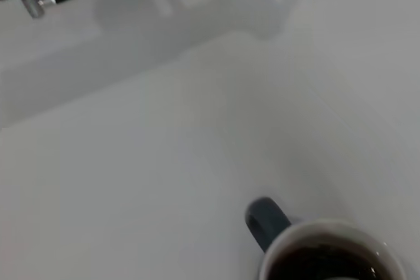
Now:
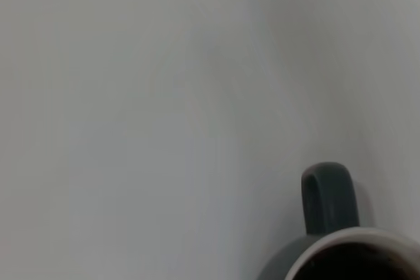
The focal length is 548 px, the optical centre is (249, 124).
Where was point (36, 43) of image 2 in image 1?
[79, 146]
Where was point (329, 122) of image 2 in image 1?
[310, 158]
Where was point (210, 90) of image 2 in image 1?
[215, 152]
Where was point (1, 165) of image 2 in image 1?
[67, 239]
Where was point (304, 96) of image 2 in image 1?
[287, 143]
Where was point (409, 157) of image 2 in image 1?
[377, 171]
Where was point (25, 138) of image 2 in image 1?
[82, 216]
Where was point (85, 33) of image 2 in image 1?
[114, 131]
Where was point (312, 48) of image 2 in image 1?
[285, 107]
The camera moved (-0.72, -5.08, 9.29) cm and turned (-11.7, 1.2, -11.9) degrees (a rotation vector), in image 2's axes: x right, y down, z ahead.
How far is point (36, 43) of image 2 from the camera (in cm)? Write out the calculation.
Same point in image 1: (79, 146)
Lens distortion: small
With the camera's turn undone = (79, 146) rotated by (11.7, -1.2, 11.9) degrees = (74, -4)
Parallax in y = -4 − 43 = -47 px
Pixels from centre = -4 − 124 = -128 px
Depth = (focal length × move down − pixels from centre × move ahead) / parallax = (548 × (-5.08) − (-128) × 9.29) / (-47) = (-2783.84 − (-1189.12)) / (-47) = -1594.72 / (-47) = 33.9 cm
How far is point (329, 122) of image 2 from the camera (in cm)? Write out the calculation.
Same point in image 1: (310, 158)
Lens distortion: small
With the camera's turn undone = (310, 158) rotated by (11.7, -1.2, 11.9) degrees = (302, 57)
Parallax in y = 57 − 122 = -65 px
Pixels from centre = 57 − 124 = -67 px
Depth = (focal length × move down − pixels from centre × move ahead) / parallax = (548 × (-5.08) − (-67) × 9.29) / (-65) = (-2783.84 − (-622.43)) / (-65) = -2161.41 / (-65) = 33.3 cm
